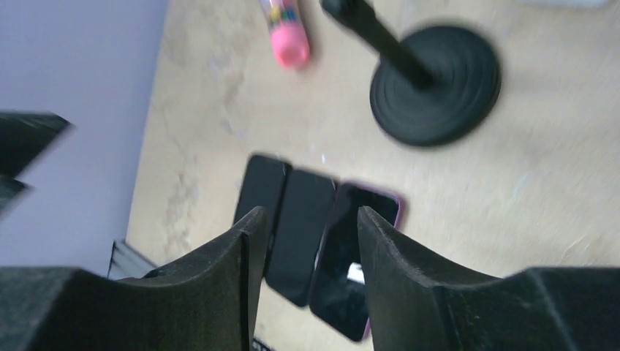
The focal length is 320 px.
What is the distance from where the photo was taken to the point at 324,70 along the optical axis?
36.5 cm

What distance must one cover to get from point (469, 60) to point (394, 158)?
0.101 meters

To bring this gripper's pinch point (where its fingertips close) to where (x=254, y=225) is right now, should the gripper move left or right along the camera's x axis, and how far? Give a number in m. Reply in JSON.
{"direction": "left", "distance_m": 0.021}

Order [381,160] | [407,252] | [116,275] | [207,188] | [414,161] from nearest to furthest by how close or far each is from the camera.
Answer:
[407,252] → [414,161] → [381,160] → [207,188] → [116,275]

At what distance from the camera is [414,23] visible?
30.0cm

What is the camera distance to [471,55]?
0.826 ft

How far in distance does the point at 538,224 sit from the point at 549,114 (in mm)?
80

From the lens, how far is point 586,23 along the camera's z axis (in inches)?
8.63

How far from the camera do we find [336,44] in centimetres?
35.7

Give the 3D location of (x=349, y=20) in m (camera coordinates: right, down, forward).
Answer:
(0.019, -0.089, 0.174)

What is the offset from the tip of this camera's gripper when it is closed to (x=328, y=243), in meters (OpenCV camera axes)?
(0.015, 0.050, 0.177)

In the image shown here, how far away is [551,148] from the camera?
0.736ft

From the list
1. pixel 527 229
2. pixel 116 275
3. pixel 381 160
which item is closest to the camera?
pixel 527 229

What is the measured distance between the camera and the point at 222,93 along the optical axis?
19.30 inches

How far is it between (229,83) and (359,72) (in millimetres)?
233

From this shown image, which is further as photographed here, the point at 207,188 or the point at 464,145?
the point at 207,188

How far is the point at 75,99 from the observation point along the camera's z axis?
0.579 meters

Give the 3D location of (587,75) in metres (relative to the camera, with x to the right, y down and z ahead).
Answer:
(0.187, -0.072, 0.216)

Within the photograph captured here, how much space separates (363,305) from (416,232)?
8.6 cm

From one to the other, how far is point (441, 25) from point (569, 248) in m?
0.198

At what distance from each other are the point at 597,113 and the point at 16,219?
790 mm

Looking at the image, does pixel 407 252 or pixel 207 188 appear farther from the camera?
pixel 207 188

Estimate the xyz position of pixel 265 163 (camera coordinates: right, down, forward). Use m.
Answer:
(-0.063, -0.022, 0.395)

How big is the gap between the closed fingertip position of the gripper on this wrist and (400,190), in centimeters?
16.4

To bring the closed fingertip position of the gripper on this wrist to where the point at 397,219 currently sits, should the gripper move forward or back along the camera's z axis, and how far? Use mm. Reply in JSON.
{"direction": "forward", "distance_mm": 135}

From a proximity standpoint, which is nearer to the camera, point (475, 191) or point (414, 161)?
point (475, 191)

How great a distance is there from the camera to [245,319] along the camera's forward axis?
104 mm
